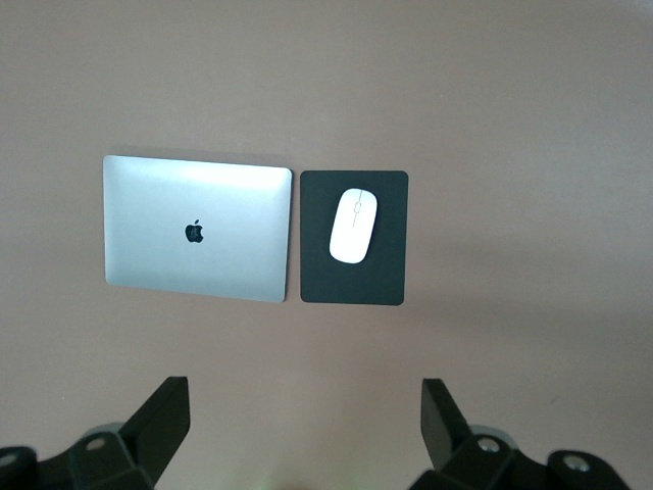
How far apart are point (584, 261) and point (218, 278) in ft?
1.848

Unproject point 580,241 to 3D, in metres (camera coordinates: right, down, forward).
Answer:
(0.374, -0.012, 0.586)

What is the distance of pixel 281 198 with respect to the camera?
605 millimetres

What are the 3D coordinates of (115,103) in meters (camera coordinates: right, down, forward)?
(-0.335, -0.228, 0.614)

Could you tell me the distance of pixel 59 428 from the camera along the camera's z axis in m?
0.714

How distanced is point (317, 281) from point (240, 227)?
0.148m

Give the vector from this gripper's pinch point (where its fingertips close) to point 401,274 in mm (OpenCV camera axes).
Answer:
(122, -24, 452)

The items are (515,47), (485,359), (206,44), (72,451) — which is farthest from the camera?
(485,359)

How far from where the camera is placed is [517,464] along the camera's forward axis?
0.101 meters

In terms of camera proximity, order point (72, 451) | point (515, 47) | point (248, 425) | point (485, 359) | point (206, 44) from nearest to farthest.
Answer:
point (72, 451), point (515, 47), point (206, 44), point (485, 359), point (248, 425)

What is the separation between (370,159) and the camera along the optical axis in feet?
1.949

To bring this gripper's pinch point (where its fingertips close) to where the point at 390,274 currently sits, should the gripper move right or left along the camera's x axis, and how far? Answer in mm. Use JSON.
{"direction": "right", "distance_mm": 105}

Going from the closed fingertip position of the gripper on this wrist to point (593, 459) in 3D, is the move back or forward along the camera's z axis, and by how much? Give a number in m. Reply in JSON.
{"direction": "back", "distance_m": 0.068}

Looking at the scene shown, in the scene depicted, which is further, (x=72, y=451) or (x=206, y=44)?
(x=206, y=44)

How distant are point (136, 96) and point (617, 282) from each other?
31.05 inches

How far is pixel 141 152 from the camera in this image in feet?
2.041

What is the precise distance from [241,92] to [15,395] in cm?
67.5

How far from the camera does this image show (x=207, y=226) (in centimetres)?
62.3

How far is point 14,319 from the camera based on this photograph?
68.8 centimetres

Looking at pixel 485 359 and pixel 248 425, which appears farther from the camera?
pixel 248 425

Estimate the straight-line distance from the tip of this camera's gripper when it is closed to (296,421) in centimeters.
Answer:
55.9

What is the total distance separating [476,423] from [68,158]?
31.16 inches

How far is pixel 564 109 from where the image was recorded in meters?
0.560

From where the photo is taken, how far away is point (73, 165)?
0.635 metres

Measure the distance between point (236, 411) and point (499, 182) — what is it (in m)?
0.568

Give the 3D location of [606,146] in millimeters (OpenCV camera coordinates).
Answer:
(397, -148, 562)

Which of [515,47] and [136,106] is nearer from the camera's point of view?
[515,47]
